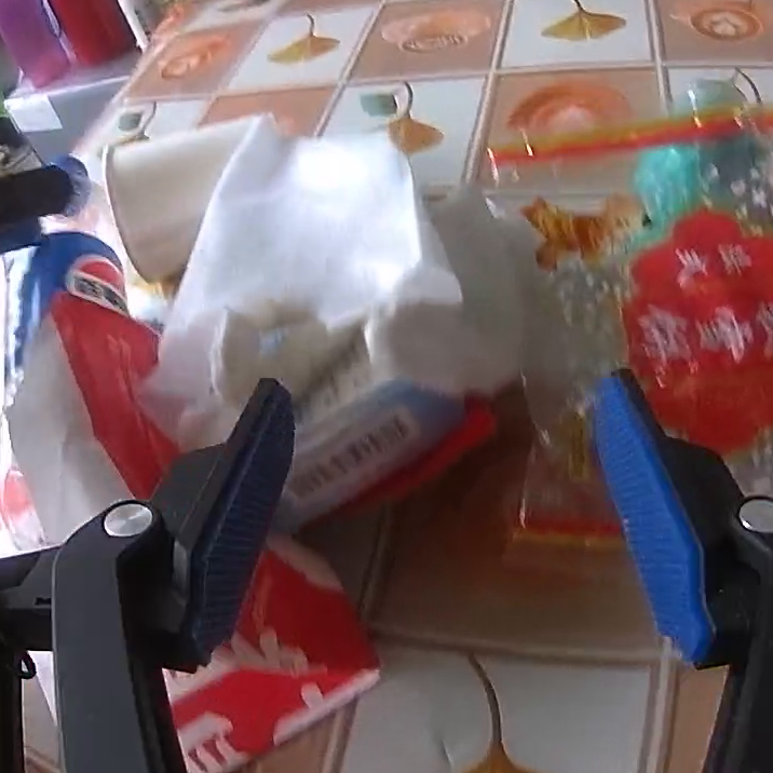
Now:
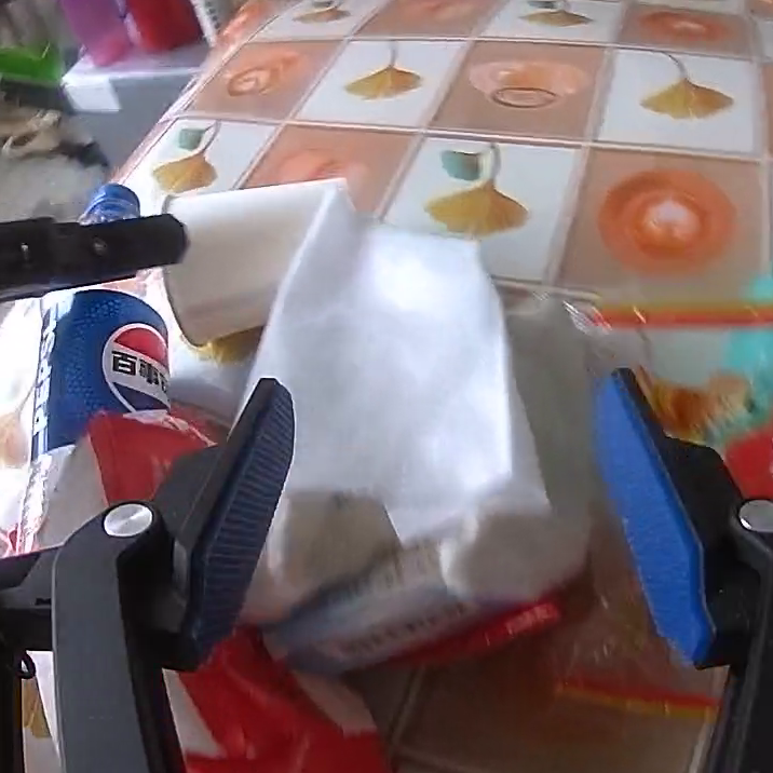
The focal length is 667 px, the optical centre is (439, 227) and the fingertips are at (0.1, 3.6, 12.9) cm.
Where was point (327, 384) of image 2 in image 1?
[257, 240]
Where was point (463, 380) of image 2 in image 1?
[378, 213]
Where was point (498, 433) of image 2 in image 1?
[412, 241]
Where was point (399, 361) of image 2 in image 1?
[319, 213]
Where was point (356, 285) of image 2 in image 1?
[280, 177]
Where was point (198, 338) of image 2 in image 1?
[149, 274]
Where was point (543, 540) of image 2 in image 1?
[465, 337]
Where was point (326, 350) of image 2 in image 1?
[254, 220]
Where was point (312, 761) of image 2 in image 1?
[275, 603]
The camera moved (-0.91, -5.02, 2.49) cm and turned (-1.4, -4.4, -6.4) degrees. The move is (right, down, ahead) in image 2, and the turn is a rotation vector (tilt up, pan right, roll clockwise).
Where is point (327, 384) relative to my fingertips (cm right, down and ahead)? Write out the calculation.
Match in image 1: (257, 240)
Lens distortion: small
Corrected for the turn = (257, 240) rotated by (1.4, 4.4, 6.4) degrees = (311, 206)
Shift in y = 206 − 384 = -178 px
Pixels from centre = 206 − 227 = -21 px
Depth = (focal length × move down − pixels from centre × move ahead) / shift = (667 × (-5.02) − (-21) × 2.49) / (-178) = (-3348.34 − (-52.29)) / (-178) = -3296.05 / (-178) = 18.5 cm
Right of the camera ≈ -3.2 cm
Down from the camera ≈ 4.5 cm
Offset = (right, down, depth) − fingertips = (-3.2, 4.5, 18.5) − (0.1, 3.6, 12.9) = (-3.3, 0.9, 5.6) cm
Between the fingers? no
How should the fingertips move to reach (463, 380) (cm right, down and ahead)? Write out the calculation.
Match in image 1: (378, 213)
Lens distortion: small
Corrected for the turn = (378, 213) rotated by (1.4, 4.4, 6.4) degrees = (432, 193)
Shift in y = 193 − 380 = -187 px
Pixels from centre = 193 − 227 = -34 px
Depth = (focal length × move down − pixels from centre × move ahead) / shift = (667 × (-5.02) − (-34) × 2.49) / (-187) = (-3348.34 − (-84.66)) / (-187) = -3263.68 / (-187) = 17.5 cm
Right of the camera = (x − centre x) × depth / focal length = (463 − 439) × 17.5 / 667 = 0.6 cm
Down from the camera = (y − centre y) × depth / focal length = (380 − 227) × 17.5 / 667 = 4.0 cm
Offset = (right, down, depth) − fingertips = (0.6, 4.0, 17.5) − (0.1, 3.6, 12.9) = (0.5, 0.4, 4.6) cm
Between the fingers? no
